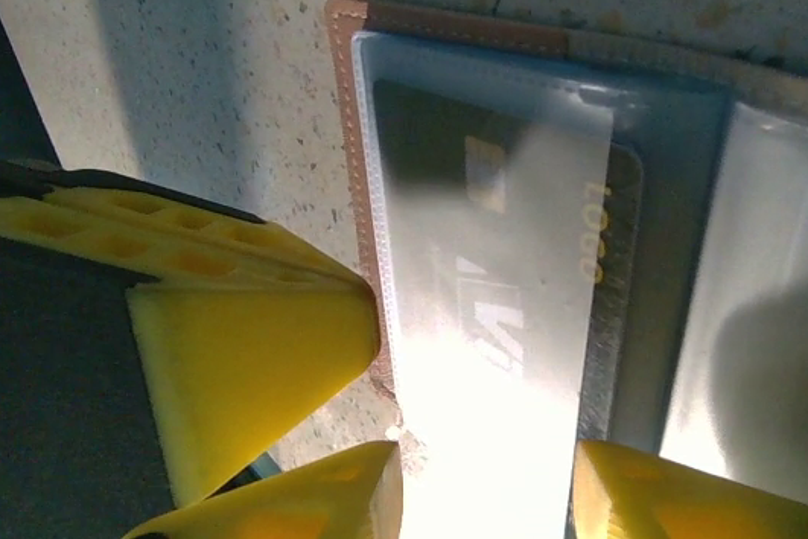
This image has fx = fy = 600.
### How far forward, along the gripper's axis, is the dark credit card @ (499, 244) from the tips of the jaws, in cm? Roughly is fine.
Around 2 centimetres

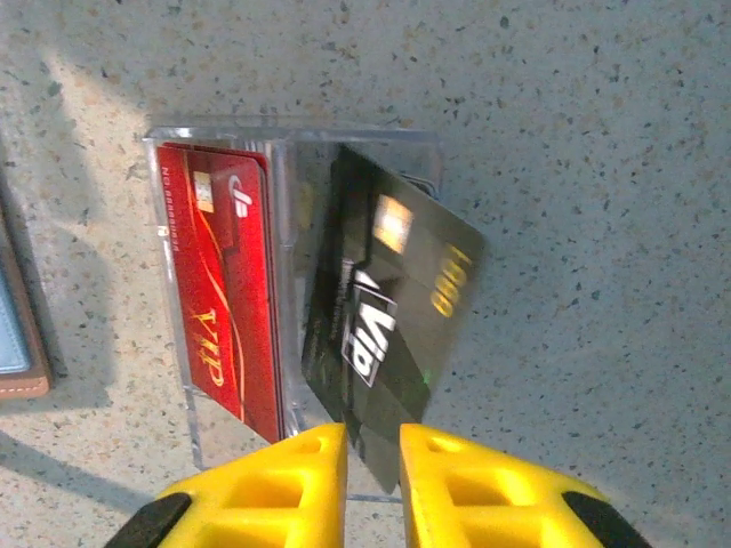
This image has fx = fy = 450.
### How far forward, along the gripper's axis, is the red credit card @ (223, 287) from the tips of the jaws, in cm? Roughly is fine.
Around 5 centimetres

